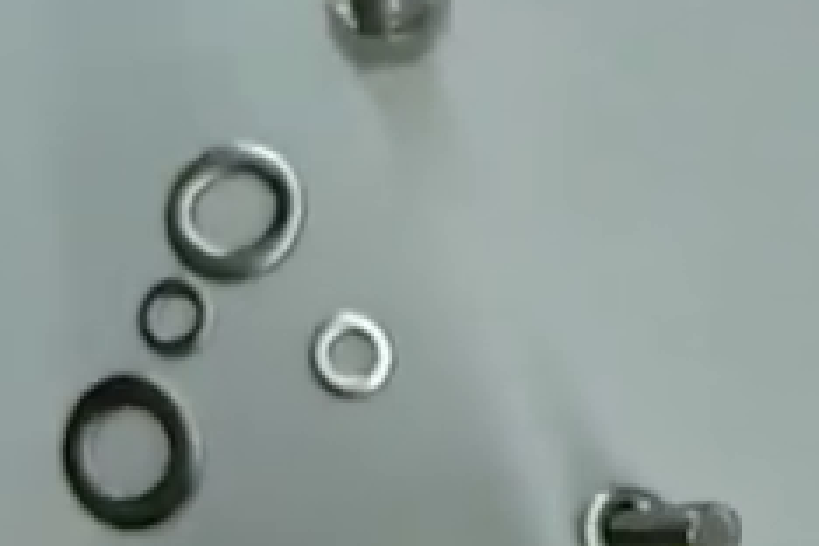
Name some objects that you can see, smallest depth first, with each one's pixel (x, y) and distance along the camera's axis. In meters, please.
metal washer: [173, 491], 0.151 m
metal washer: [260, 162], 0.176 m

